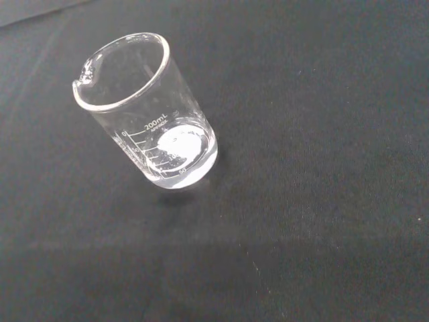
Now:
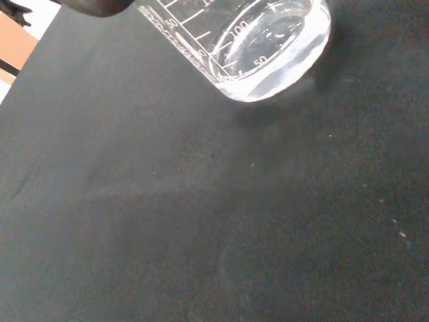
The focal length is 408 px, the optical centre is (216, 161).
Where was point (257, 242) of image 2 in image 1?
[182, 277]
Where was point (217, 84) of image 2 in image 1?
[149, 176]
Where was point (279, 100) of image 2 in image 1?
[188, 190]
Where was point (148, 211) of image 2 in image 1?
[97, 260]
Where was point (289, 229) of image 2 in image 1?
[201, 268]
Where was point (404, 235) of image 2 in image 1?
[258, 269]
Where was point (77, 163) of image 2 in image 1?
[13, 220]
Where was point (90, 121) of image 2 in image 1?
[20, 184]
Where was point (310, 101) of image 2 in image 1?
[208, 194]
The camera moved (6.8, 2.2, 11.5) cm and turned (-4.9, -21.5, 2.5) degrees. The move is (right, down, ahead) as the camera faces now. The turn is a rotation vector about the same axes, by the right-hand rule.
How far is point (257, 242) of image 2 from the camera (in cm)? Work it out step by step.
In image 1: (182, 277)
Lens distortion: small
Corrected for the turn = (182, 277) rotated by (4.9, 21.5, -2.5) degrees = (342, 242)
Disparity in x = 342 - 257 = 85 px
Pixels from centre = 342 - 216 = 126 px
Depth = (focal length · move right - pixels from centre · move ahead) / disparity = (408 · 6.8 - 126 · 11.5) / 85 = (2774.4 - 1449) / 85 = 1325.4 / 85 = 15.6 cm
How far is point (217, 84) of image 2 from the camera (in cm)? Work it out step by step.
In image 1: (149, 176)
Lens distortion: small
Corrected for the turn = (149, 176) rotated by (4.9, 21.5, -2.5) degrees = (304, 140)
Disparity in x = 304 - 217 = 87 px
Pixels from centre = 304 - 216 = 88 px
Depth = (focal length · move right - pixels from centre · move ahead) / disparity = (408 · 6.8 - 88 · 11.5) / 87 = (2774.4 - 1012) / 87 = 1762.4 / 87 = 20.3 cm
